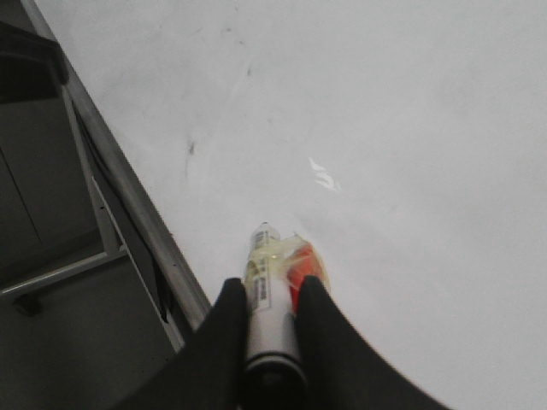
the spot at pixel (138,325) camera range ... 114.0 centimetres
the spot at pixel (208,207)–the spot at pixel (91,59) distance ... 26.1 centimetres
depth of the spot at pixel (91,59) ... 45.4 centimetres
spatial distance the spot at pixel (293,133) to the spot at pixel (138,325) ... 102.2 centimetres
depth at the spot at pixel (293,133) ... 27.8 centimetres
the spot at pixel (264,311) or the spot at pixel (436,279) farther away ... the spot at pixel (436,279)
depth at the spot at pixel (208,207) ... 30.6 centimetres
